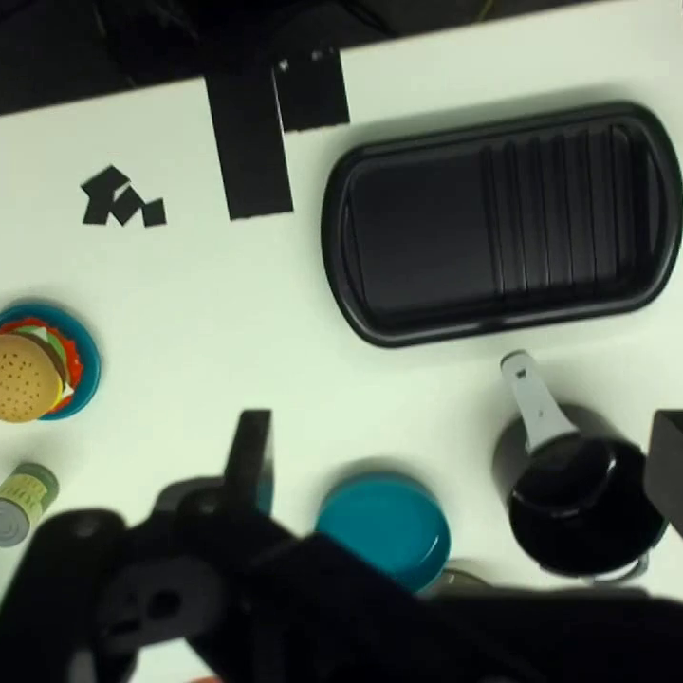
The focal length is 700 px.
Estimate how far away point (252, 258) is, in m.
0.543
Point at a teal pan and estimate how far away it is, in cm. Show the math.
Pixel: (389, 529)
Edges: (333, 484), (448, 556)
Size in the image = √((448 − 333)² + (556 − 484)²) = 136 px
True size ≈ 11.7 cm
Depth = focal length × true size / size in the image = 700 × 11.7 / 136 = 60.2 cm
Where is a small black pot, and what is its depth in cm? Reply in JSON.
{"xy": [585, 507], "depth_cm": 57.6}
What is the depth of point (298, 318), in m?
0.554
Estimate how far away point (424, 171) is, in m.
0.509
